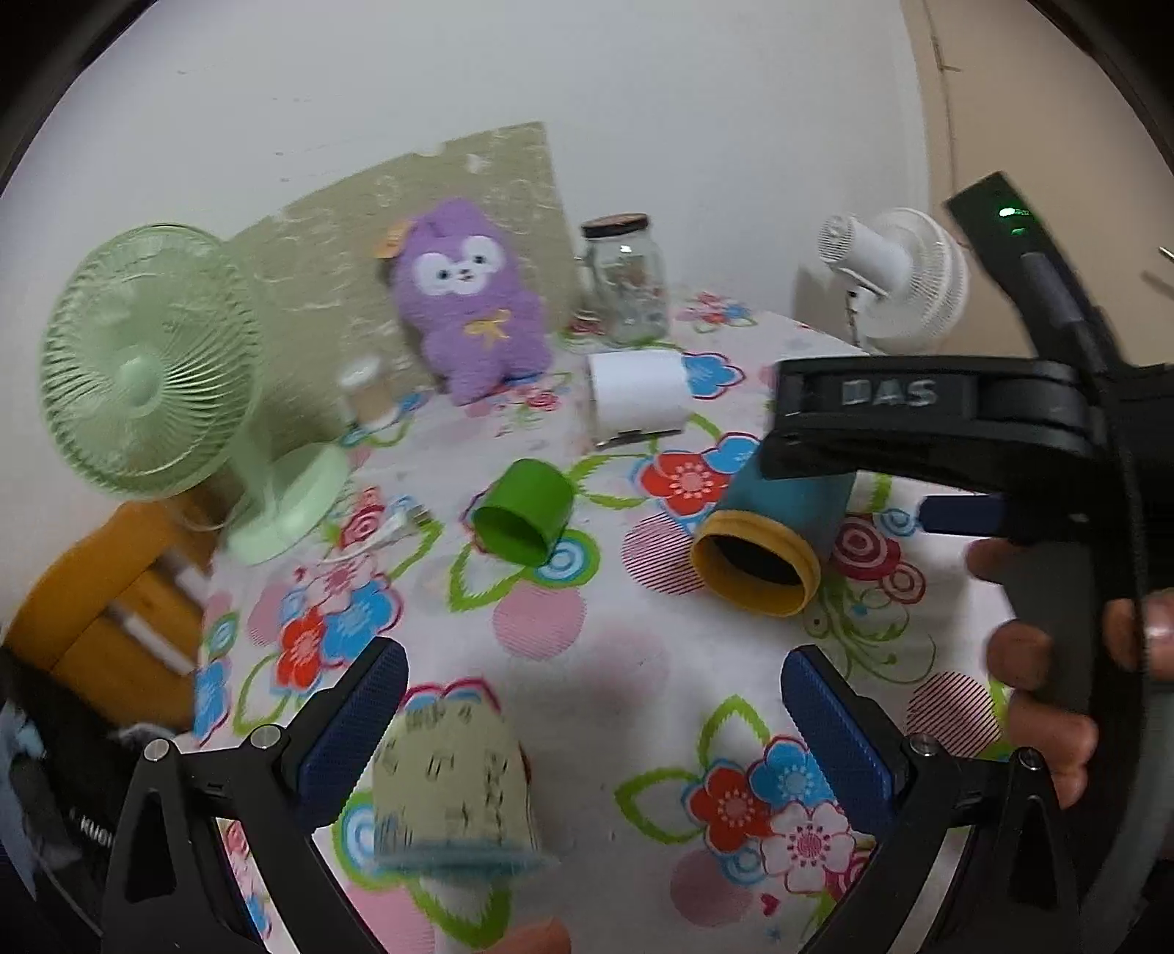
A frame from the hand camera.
Q1. For an observer way out past the small green cup at (532, 511) and the purple plush toy at (458, 279), facing the camera, which would be the foreground object, the small green cup at (532, 511) or the purple plush toy at (458, 279)?
A1. the purple plush toy

Q2. If this photo were flipped top to bottom, which half would the white fan at (902, 263) appear in, right or left?
A2. right

Q3. If a scanner read the photo column by column starting from the right, which would it reach first: the small green cup at (532, 511) or the white fan at (902, 263)?
A3. the white fan

Q4. If the arm drove the camera straight at either of the small green cup at (532, 511) or the white fan at (902, 263) at the same speed, which would leave less time to stop before impact?
A4. the small green cup

